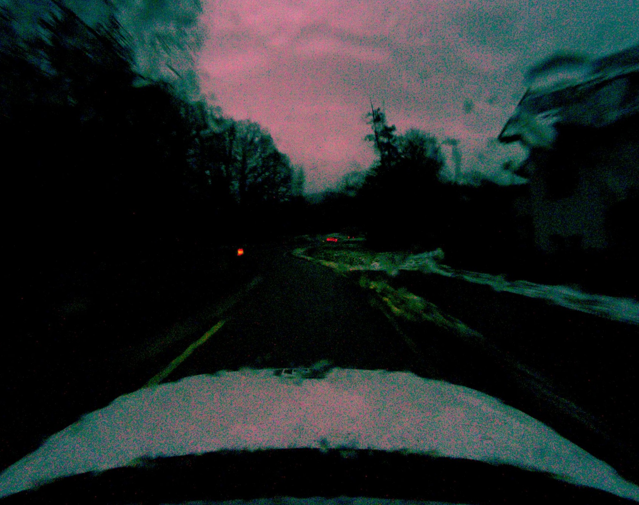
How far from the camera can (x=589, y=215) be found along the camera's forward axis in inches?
569

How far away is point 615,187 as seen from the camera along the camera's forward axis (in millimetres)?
13229

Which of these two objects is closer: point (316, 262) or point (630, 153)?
point (630, 153)

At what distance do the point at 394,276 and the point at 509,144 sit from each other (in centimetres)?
864

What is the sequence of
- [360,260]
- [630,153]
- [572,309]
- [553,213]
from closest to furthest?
[572,309]
[630,153]
[553,213]
[360,260]

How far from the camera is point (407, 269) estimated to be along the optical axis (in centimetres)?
1614

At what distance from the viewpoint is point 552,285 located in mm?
10386

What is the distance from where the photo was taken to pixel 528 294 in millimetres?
8787

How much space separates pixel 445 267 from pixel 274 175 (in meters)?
60.1

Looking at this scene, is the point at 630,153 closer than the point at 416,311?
No

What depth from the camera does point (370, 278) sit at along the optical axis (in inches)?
538

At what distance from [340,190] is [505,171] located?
28.6m

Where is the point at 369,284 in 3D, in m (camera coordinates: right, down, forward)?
(1.70, 1.07, 12.16)

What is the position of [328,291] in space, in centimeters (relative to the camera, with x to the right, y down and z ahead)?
(27, 113, 1031)

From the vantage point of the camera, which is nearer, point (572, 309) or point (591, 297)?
point (572, 309)

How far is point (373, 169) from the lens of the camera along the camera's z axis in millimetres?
34894

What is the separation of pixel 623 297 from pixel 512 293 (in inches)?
81.9

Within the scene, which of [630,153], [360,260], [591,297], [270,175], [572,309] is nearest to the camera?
[572,309]

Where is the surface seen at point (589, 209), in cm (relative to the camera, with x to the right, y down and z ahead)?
(1058, -169, 1436)

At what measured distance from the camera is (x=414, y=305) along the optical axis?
7.45 meters

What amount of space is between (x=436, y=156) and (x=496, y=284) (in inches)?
1166

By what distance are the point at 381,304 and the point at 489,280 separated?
4822 millimetres

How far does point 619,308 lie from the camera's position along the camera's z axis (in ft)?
22.3
